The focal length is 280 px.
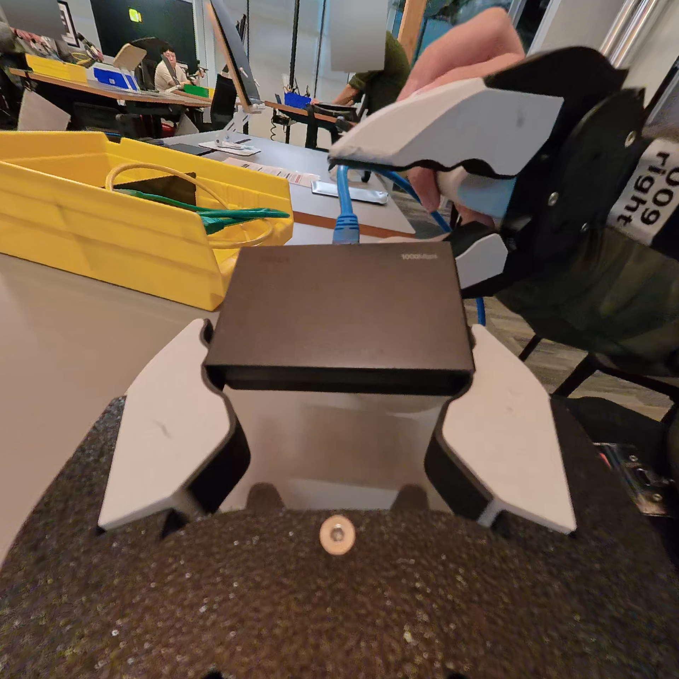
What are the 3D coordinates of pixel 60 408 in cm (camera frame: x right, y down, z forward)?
(-18.4, 4.6, 18.8)

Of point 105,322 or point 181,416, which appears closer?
point 181,416

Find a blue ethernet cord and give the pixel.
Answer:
(345, 220)

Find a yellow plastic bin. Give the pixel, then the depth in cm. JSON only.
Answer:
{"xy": [110, 235], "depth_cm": 25.9}

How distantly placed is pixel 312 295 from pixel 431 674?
0.291 ft

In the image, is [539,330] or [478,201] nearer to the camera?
[478,201]

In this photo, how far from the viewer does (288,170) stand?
0.910 metres

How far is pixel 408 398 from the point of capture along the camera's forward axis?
0.255 metres

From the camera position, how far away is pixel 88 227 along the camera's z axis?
258mm

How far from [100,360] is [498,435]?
27.5 cm

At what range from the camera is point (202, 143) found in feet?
3.302

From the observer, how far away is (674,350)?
0.256 meters

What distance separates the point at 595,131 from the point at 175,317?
1.054 ft

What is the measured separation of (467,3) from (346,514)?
698.6cm

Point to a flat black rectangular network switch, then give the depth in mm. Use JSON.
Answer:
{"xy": [341, 312], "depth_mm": 95}

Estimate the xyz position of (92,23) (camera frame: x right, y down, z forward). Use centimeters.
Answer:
(-410.7, -525.3, 473.6)

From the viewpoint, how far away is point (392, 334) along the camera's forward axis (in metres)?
0.089

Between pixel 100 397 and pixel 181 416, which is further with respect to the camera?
pixel 100 397

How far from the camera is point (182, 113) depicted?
319.4 centimetres

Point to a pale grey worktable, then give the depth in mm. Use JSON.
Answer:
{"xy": [73, 367], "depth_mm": 214}

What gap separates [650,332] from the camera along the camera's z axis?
9.94 inches
